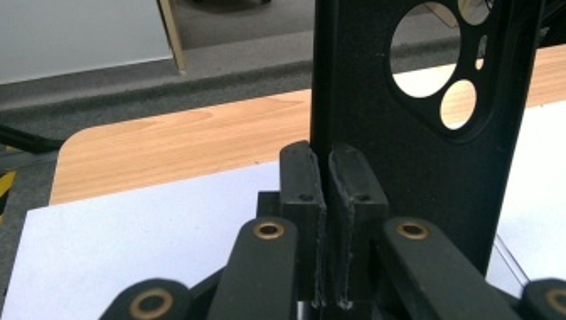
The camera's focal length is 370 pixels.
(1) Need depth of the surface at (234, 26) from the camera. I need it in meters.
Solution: around 1.579 m
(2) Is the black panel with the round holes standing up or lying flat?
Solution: The black panel is standing upright.
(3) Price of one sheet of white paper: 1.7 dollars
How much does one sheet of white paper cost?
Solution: 1.7 dollars
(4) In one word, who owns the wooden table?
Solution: Unknown; the photo can't tell me who owns it.
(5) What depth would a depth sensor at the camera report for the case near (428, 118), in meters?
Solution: around 0.126 m
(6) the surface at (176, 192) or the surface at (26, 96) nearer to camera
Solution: the surface at (176, 192)
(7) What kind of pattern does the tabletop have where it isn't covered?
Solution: A light wood grain
